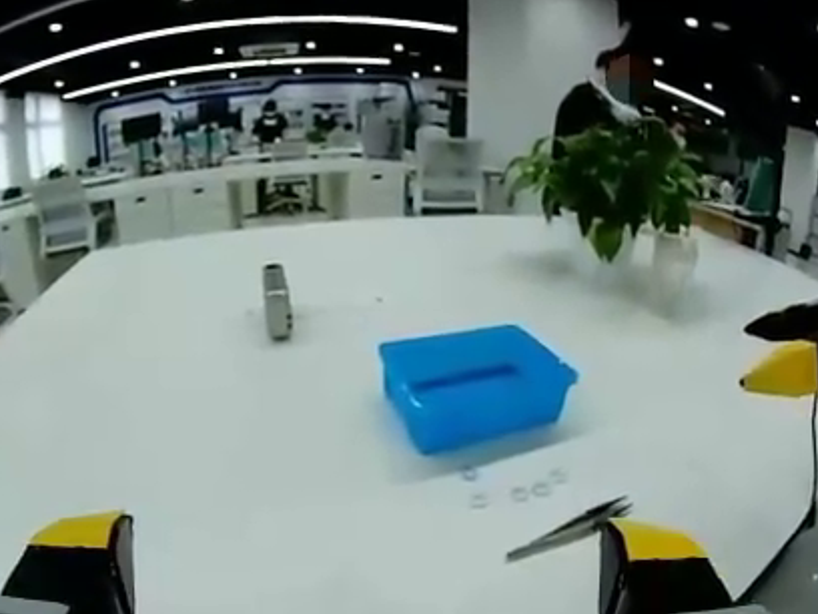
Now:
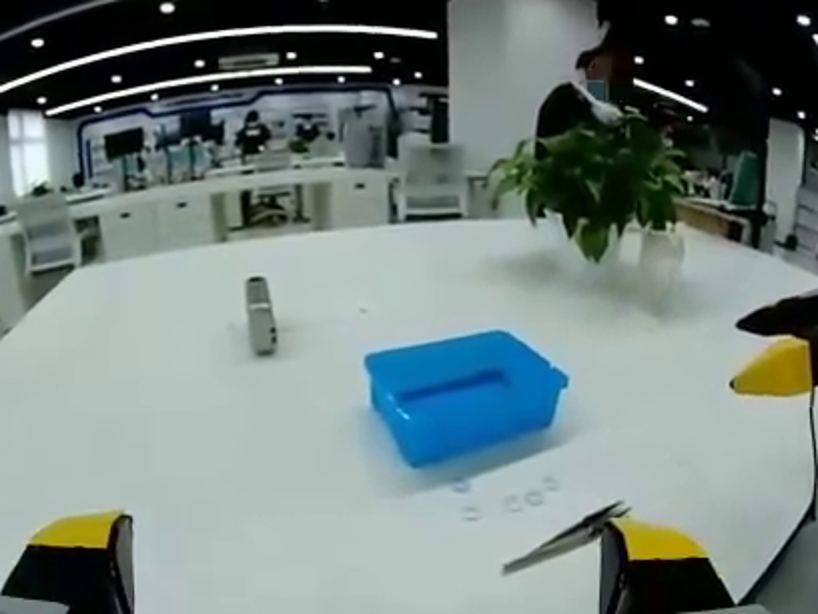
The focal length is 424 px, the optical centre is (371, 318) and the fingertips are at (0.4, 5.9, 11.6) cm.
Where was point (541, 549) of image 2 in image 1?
[545, 538]
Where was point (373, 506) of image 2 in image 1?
[382, 494]
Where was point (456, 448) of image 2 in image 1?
[466, 438]
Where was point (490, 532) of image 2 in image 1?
[496, 521]
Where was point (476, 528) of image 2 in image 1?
[483, 516]
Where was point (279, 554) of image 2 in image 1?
[289, 537]
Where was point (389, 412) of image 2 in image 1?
[402, 401]
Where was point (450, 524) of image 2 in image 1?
[457, 513]
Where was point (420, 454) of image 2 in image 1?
[431, 443]
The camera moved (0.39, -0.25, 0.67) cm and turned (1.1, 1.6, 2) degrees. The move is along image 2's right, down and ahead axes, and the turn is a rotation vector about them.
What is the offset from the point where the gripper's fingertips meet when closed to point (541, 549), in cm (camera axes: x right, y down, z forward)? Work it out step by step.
Match in image 1: (545, 538)
Lens distortion: too large to triangulate
Depth by eye: about 25.4 cm
Right of the camera: about 12.2 cm
Down from the camera: about 16.5 cm
Offset = (right, down, depth) - fingertips = (12.2, 16.5, 25.4) - (0.4, 5.9, 11.6) = (11.8, 10.6, 13.8) cm
Between the fingers? no
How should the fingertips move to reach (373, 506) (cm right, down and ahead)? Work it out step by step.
Match in image 1: (382, 494)
Lens distortion: small
Without the rotation = (382, 494) rotated by (-1.1, -1.6, -2) degrees = (377, 503)
Parallax in x = 377 - 373 = 4 px, too small to triangulate
Depth by eye: about 30.4 cm
Right of the camera: about 0.2 cm
Down from the camera: about 14.5 cm
Offset = (right, down, depth) - fingertips = (0.2, 14.5, 30.4) - (0.4, 5.9, 11.6) = (-0.2, 8.6, 18.8) cm
Between the fingers? no
